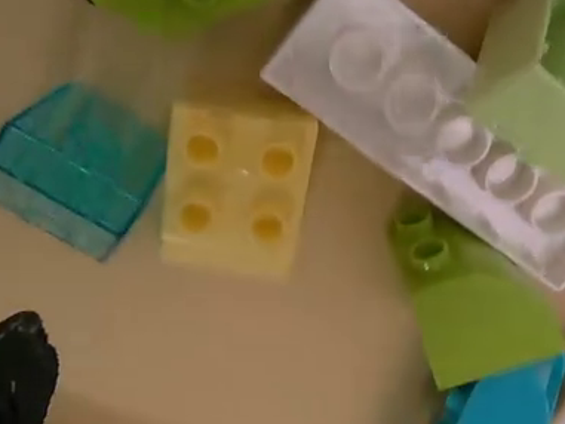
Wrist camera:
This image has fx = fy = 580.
**Horizontal alignment with the studded yellow block at [239, 160] requires moving which way, left or right?**
left

**Tell the distance of the fingers tips to the white block at [361, 63].**
roughly 2.4 in

**How far forward until the jaws are level with the studded yellow block at [239, 160]?**
roughly 1.8 in

**In the wrist image, what vertical offset does the studded yellow block at [239, 160] have from the end effector's pointing axis?**
0.4 in up

